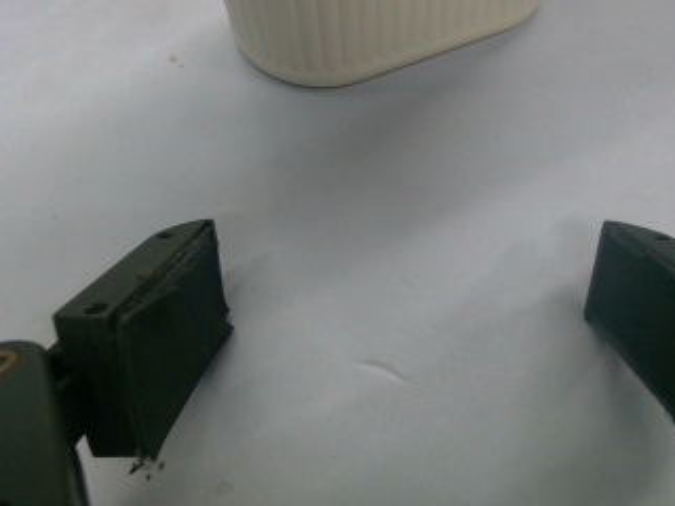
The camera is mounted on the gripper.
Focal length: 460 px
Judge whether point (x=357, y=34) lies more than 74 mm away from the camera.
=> Yes.
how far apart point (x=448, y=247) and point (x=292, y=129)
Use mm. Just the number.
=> 53
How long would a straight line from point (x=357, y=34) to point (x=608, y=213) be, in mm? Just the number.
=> 78
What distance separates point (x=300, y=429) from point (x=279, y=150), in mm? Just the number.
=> 69
